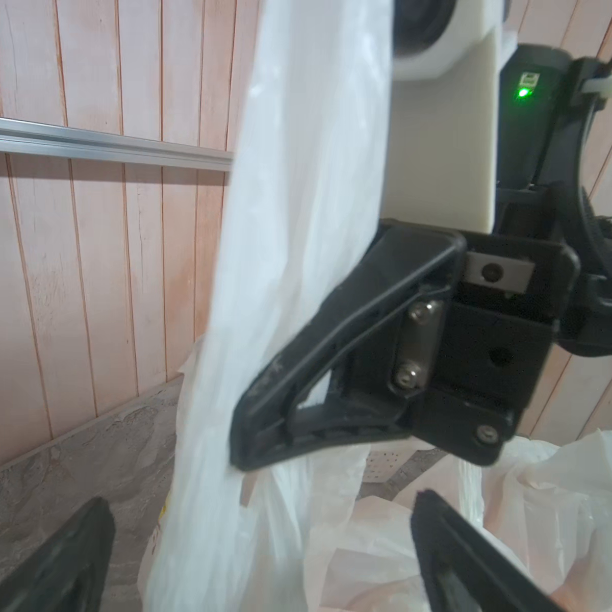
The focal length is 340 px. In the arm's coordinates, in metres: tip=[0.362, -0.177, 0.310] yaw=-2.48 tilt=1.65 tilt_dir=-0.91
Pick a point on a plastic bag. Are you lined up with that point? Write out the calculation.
Plastic bag: at (570, 524)
Where the gripper would land if it went straight down: below the picture
Gap right in the picture ≈ 0.316 m
Gap up in the picture ≈ 0.163 m
Picture right, in the arm's axes = (cos(yaw), sin(yaw)) = (cos(-2.48), sin(-2.48)) = (-0.789, -0.614)
Picture up, in the arm's axes = (-sin(yaw), cos(yaw)) = (0.614, -0.789)
Move = gap right · picture right + gap up · picture up = 0.316 · (-0.789, -0.614) + 0.163 · (0.614, -0.789) = (-0.149, -0.323) m
New position = tip + move = (0.362, -0.177) + (-0.149, -0.323) = (0.213, -0.500) m
Length of the move = √((-0.149)² + (-0.323)²) = 0.356 m
Lined up (within 0.02 m)? 0.356 ≥ 0.02, so no
